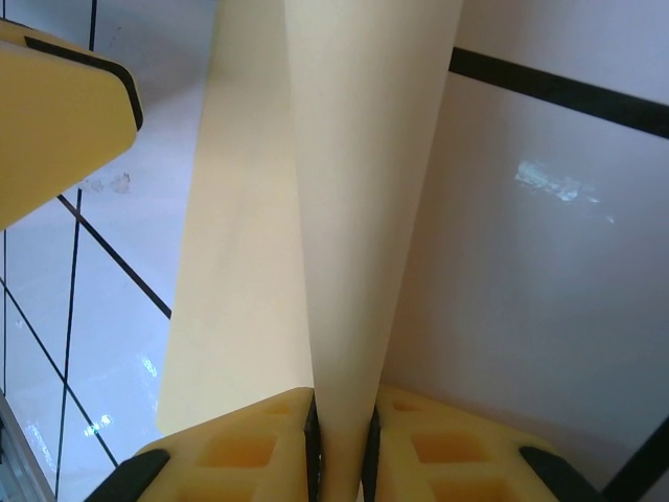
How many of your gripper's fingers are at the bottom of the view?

Two

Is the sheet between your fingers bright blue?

No, it's cream or pale beige.

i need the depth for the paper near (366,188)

5.5 cm

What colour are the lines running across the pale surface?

Black

